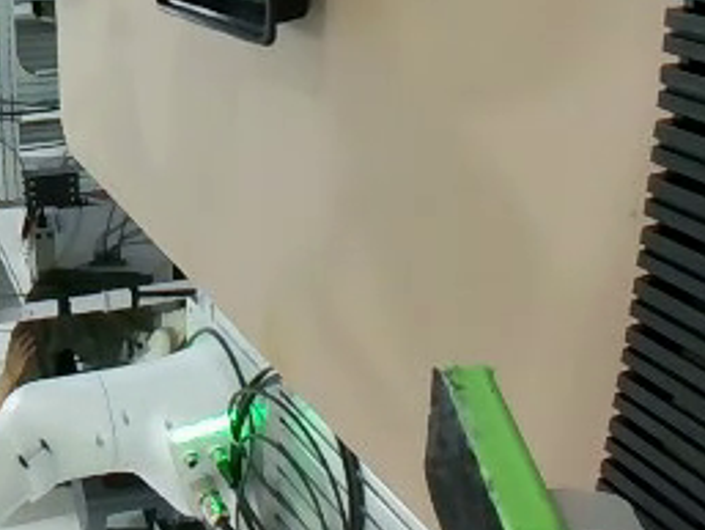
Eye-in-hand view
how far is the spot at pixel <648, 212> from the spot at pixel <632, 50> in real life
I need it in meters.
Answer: 0.056 meters
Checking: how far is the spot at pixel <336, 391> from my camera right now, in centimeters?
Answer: 54.1 centimeters
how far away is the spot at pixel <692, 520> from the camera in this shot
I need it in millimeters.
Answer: 283 millimeters
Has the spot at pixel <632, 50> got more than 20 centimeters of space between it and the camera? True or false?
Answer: true
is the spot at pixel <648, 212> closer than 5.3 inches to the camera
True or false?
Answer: false
